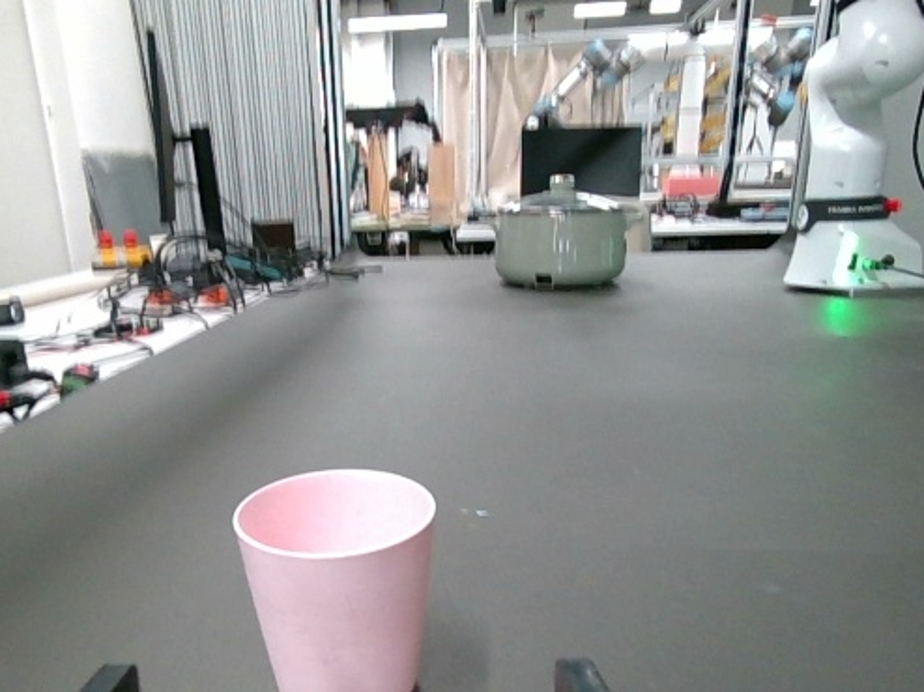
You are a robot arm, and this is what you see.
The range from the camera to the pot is 1.28 m.
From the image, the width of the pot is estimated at 0.25 m.
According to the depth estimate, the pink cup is 0.26 m from the camera.
